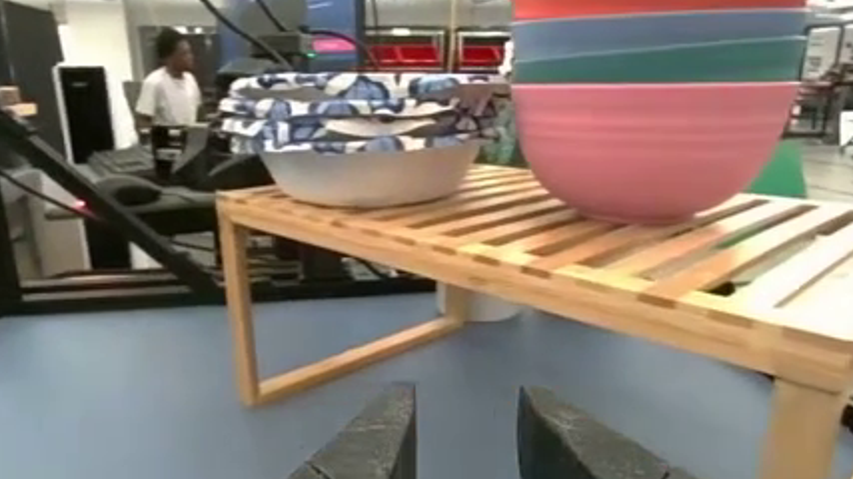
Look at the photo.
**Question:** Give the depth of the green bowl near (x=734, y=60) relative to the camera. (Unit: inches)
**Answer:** Maybe 11.2 in.

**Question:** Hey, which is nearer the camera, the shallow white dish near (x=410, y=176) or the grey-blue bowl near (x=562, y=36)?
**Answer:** That would be the grey-blue bowl.

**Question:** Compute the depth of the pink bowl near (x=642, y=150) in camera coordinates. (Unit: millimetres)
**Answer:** The pink bowl near (x=642, y=150) sits about 309 mm away.

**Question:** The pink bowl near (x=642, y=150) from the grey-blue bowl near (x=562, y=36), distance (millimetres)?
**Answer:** Around 67 mm.

